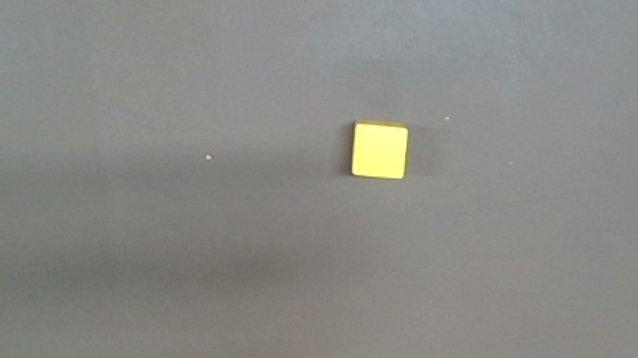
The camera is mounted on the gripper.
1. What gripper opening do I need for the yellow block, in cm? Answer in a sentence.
That'd be about 5.4 centimeters.
